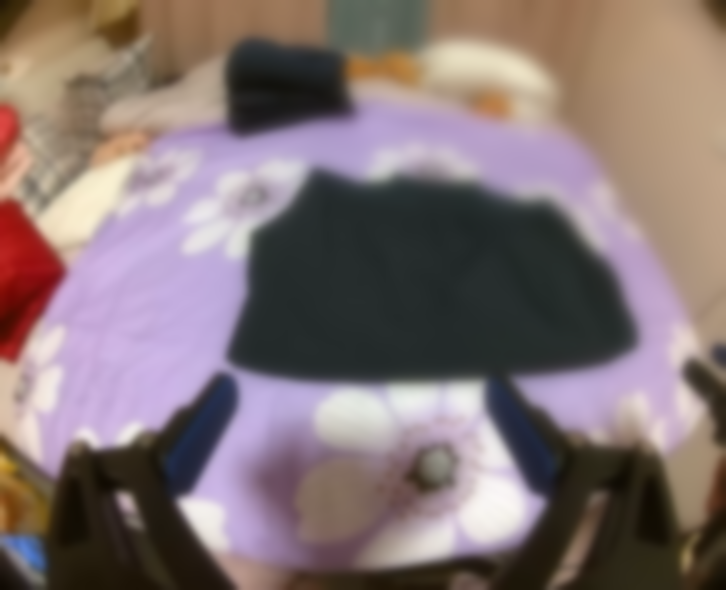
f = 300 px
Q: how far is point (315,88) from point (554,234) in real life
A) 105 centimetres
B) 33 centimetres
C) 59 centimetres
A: C) 59 centimetres
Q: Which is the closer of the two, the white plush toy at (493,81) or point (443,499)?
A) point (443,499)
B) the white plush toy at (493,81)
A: A) point (443,499)
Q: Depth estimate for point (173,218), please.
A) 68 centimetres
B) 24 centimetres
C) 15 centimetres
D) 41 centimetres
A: D) 41 centimetres
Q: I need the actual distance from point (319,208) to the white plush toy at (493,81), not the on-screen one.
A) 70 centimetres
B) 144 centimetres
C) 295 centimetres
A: A) 70 centimetres
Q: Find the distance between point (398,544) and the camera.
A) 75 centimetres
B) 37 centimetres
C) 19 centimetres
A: C) 19 centimetres
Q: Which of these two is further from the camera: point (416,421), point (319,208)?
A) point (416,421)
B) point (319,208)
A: B) point (319,208)
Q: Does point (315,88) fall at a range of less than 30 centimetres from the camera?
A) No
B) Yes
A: A) No
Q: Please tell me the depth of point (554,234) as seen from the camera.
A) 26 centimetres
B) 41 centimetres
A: B) 41 centimetres
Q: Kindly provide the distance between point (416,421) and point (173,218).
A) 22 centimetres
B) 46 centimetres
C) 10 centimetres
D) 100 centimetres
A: B) 46 centimetres
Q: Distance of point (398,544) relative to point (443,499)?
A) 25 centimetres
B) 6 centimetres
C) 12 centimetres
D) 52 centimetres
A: B) 6 centimetres
